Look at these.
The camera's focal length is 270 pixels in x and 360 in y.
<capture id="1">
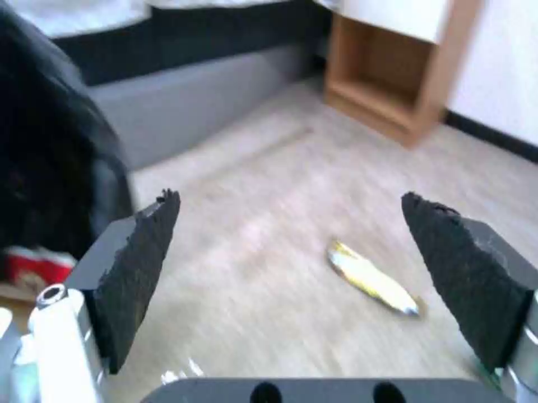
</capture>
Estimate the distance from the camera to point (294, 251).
Around 63.1 cm
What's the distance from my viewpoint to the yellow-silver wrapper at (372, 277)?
Around 57.6 cm
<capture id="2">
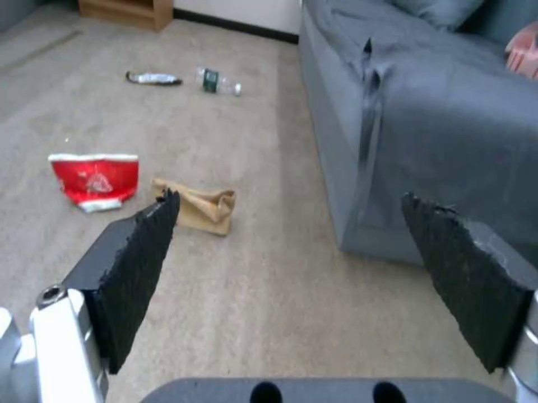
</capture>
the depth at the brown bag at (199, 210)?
Around 59.6 cm
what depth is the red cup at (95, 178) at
Around 58.3 cm
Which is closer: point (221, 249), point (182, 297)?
Point (182, 297)
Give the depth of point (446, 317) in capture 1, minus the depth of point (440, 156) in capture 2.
10.0 cm
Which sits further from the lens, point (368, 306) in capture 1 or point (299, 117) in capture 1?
Point (299, 117) in capture 1
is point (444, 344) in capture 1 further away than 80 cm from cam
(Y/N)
N
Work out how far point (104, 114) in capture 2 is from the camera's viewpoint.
Around 86.2 cm
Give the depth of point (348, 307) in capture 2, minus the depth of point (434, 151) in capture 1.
-46.2 cm
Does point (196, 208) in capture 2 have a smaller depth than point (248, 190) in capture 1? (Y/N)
Y
